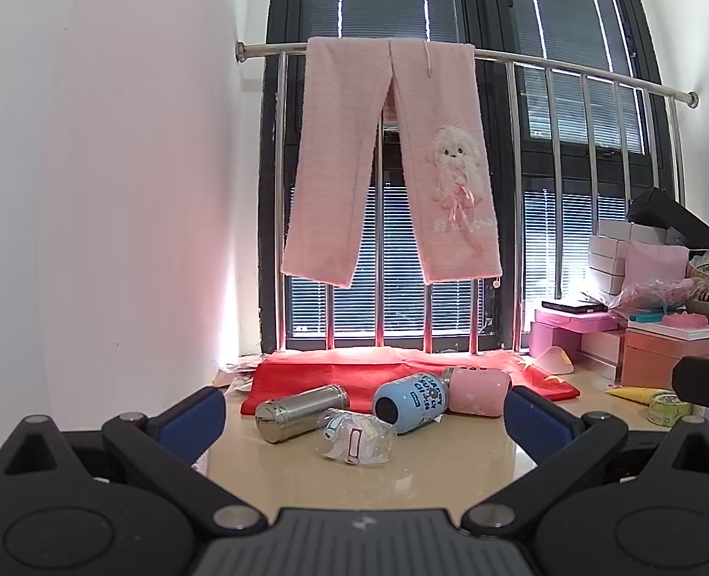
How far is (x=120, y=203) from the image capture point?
1.715ft

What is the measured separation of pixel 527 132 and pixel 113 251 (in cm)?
115.0

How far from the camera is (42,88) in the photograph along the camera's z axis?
320mm

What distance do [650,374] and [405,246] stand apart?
0.70 m

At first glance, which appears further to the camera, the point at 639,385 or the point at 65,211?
the point at 639,385

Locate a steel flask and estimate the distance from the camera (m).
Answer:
(299, 411), 0.643 m

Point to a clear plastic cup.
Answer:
(358, 436)

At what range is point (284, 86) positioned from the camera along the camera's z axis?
110.8 cm

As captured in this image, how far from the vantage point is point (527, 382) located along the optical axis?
876 mm

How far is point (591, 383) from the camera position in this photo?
0.84m

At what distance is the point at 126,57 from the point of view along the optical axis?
0.48 meters

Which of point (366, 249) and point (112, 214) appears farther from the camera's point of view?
point (366, 249)

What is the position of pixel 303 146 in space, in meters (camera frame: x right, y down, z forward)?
(-0.131, -0.361, 1.075)

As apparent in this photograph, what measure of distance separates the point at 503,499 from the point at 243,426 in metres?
0.68

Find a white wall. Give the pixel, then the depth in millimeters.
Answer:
(76,185), 409 millimeters

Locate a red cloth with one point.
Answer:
[415, 369]

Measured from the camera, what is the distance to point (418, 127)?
106.4 centimetres

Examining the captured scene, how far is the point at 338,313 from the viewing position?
3.907 feet

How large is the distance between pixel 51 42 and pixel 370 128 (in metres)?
0.84

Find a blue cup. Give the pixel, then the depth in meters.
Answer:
[412,399], 0.636 meters

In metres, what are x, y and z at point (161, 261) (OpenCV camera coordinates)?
(-0.321, -0.044, 0.678)

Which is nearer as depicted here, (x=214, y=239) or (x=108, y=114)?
(x=108, y=114)

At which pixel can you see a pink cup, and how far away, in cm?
(477, 390), 69.3 cm
